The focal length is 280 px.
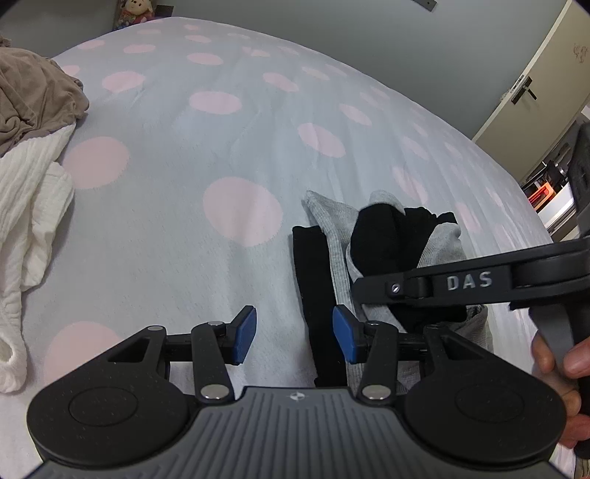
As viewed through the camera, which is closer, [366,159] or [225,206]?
[225,206]

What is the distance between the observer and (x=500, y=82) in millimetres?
1252

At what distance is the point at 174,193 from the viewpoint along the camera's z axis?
212 mm

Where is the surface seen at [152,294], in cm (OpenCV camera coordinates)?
(-9.5, 3.2, 16.0)

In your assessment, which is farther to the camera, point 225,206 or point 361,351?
point 225,206

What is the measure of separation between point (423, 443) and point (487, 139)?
7.269 feet

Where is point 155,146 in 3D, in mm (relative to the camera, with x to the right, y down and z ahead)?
(-142, -99, 234)

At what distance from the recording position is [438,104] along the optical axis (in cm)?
150.3

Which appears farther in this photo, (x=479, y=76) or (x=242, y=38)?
(x=479, y=76)

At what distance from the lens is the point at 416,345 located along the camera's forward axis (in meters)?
0.088

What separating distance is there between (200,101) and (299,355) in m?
0.321

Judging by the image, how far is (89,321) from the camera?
130 millimetres

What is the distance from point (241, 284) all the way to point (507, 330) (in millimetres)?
364

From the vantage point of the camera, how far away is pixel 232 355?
0.321ft

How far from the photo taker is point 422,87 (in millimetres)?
1441

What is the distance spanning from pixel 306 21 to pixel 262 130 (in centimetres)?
151.0

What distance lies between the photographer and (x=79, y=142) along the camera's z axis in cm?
19.9

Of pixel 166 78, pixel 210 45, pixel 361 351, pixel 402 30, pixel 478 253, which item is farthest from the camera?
pixel 402 30

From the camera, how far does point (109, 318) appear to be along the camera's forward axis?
0.138 metres

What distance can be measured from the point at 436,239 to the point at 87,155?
0.358 m

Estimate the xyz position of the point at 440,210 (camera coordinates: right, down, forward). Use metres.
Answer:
(0.221, -0.055, 0.383)

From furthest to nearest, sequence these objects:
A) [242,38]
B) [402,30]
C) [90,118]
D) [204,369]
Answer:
[402,30]
[242,38]
[90,118]
[204,369]

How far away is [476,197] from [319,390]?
62.5 cm
